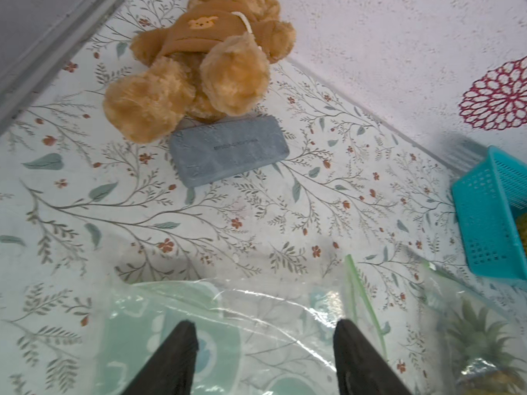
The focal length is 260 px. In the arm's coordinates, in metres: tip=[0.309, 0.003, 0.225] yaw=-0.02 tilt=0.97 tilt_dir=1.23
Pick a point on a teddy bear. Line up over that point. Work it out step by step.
Teddy bear: pixel (208, 57)
Going straight down, the gripper lands at: (187, 320)
Gap right in the picture ≈ -0.026 m, after correcting for the viewing angle (in raw pixels, the point is right of the landing spot)
Gap up in the picture ≈ 0.214 m
Picture right, in the arm's axes = (cos(yaw), sin(yaw)) = (cos(-0.02), sin(-0.02)) = (1.000, -0.020)
Picture up, in the arm's axes = (-sin(yaw), cos(yaw)) = (0.020, 1.000)
Move = gap right × picture right + gap up × picture up = -0.026 × (1.000, -0.020) + 0.214 × (0.020, 1.000) = (-0.022, 0.215) m
Goal = tip + move = (0.309, 0.003) + (-0.022, 0.215) = (0.287, 0.218) m
Length of the move = √((-0.022)² + 0.215²) = 0.216 m
Lined up already (within 0.02 m)? 0.216 ≥ 0.02, so no
